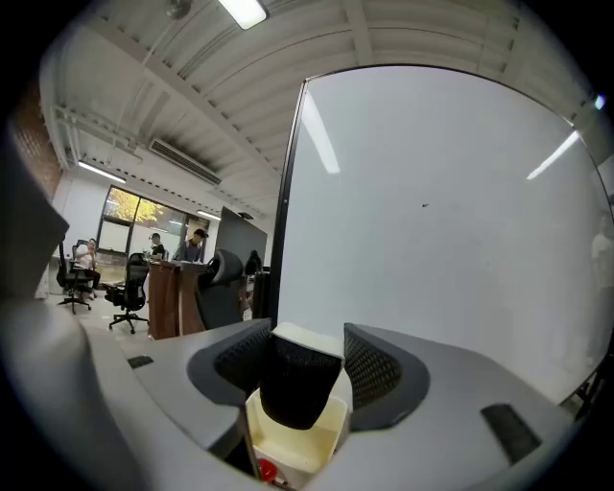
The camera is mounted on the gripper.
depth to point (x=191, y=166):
1.94m
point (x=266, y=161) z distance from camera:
2.39m
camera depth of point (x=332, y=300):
0.18m
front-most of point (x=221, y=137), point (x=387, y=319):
Point (x=387, y=319)
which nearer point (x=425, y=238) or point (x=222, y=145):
Point (x=425, y=238)
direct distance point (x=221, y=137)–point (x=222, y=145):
0.17m
